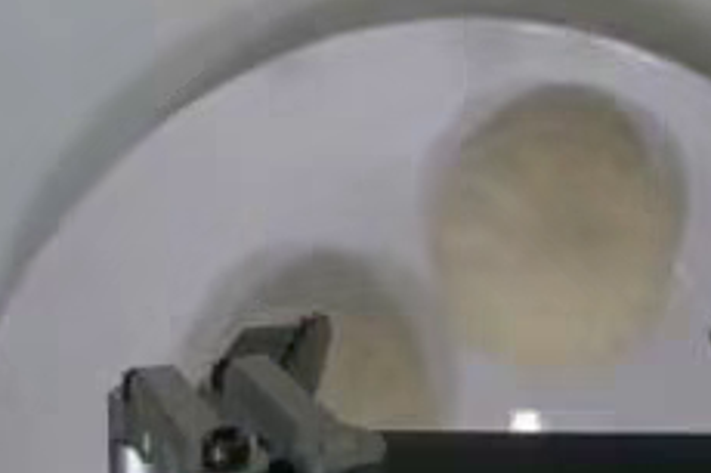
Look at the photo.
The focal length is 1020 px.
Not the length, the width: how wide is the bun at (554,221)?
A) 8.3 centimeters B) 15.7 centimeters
A

